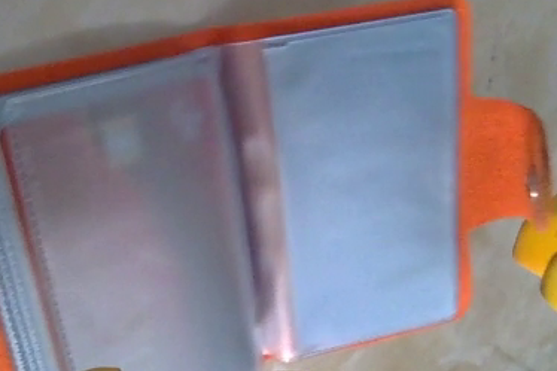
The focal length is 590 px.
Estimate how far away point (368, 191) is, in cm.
16.3
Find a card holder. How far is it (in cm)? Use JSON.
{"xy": [352, 164], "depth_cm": 15.9}
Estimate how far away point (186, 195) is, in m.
0.143
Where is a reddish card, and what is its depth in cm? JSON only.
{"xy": [128, 255], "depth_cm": 13.7}
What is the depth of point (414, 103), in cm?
15.8
